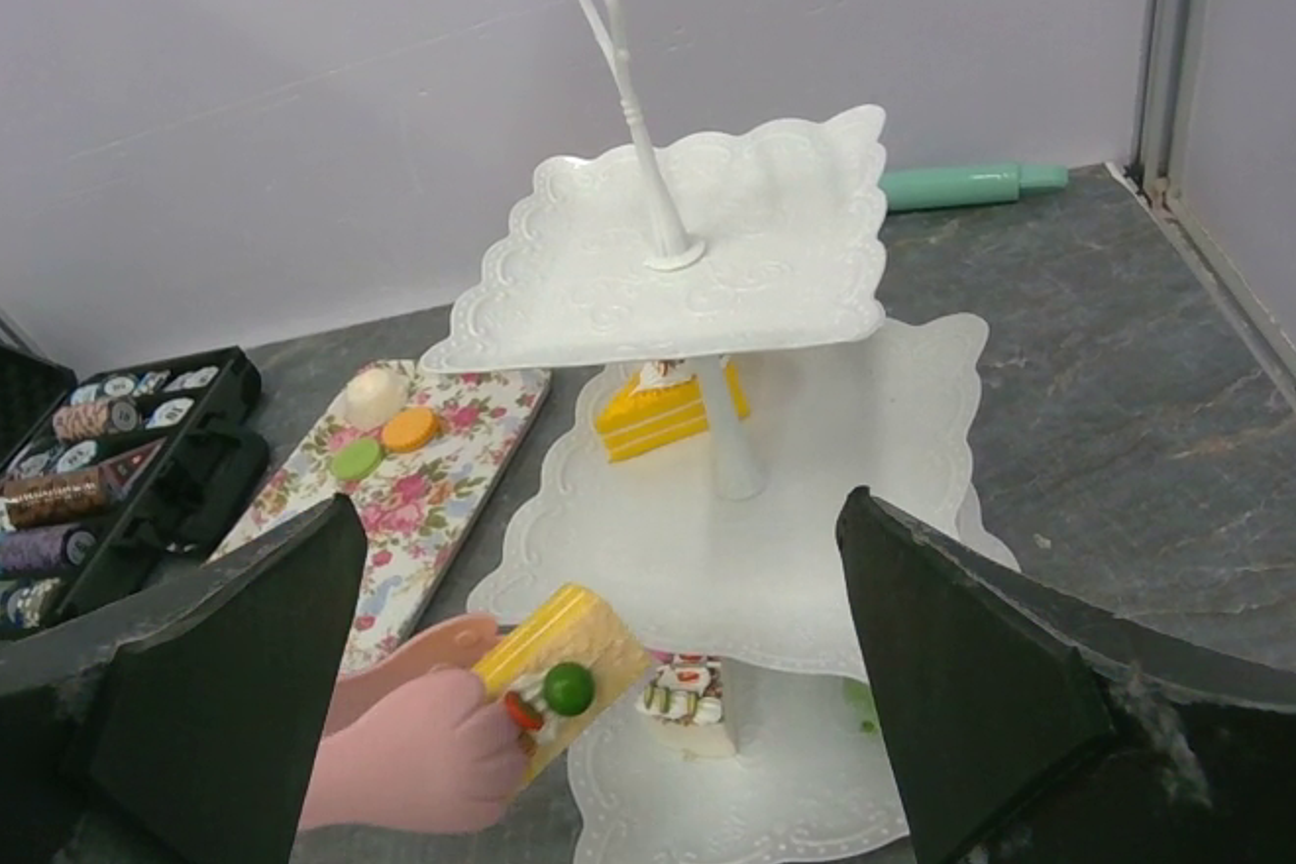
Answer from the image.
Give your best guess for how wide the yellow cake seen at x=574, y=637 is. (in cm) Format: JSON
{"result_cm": 3.9}
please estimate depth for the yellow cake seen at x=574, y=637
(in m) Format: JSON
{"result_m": 0.234}
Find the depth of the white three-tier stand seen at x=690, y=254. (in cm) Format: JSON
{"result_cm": 30.3}
